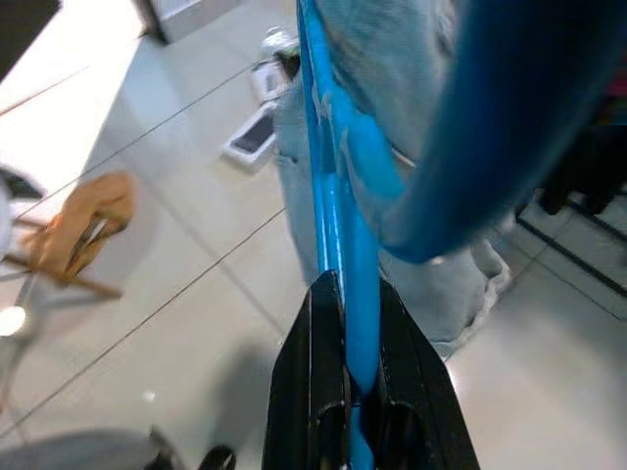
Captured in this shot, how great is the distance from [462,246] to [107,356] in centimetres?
103.9

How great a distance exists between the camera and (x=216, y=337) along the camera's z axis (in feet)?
3.00

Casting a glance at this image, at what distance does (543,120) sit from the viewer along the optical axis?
4.8cm

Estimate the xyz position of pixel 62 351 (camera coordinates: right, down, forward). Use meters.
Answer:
(-0.599, 0.288, 0.938)

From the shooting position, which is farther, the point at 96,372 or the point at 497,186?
the point at 96,372

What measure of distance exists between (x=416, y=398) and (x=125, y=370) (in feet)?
3.26

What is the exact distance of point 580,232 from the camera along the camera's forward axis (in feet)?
3.06

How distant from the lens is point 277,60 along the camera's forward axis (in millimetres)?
1285

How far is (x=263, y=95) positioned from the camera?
3.981 ft

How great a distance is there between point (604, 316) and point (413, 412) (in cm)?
102.4

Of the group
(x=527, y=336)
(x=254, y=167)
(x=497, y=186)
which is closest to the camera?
(x=497, y=186)

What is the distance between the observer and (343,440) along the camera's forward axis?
0.210 feet

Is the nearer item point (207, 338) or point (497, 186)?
point (497, 186)

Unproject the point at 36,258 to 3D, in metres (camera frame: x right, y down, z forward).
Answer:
(-0.735, 0.074, 1.045)

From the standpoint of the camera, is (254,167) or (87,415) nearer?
(87,415)

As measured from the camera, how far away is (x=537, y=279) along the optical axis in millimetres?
901

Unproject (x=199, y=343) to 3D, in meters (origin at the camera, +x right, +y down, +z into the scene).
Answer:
(-0.264, 0.261, 0.912)

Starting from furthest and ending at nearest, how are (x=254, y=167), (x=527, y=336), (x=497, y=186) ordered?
(x=254, y=167) → (x=527, y=336) → (x=497, y=186)

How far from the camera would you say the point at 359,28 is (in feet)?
0.40

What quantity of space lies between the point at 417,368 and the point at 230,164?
1.12m

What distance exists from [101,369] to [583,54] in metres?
1.06

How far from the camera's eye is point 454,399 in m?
0.07

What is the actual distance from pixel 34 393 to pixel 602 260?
133.2 centimetres
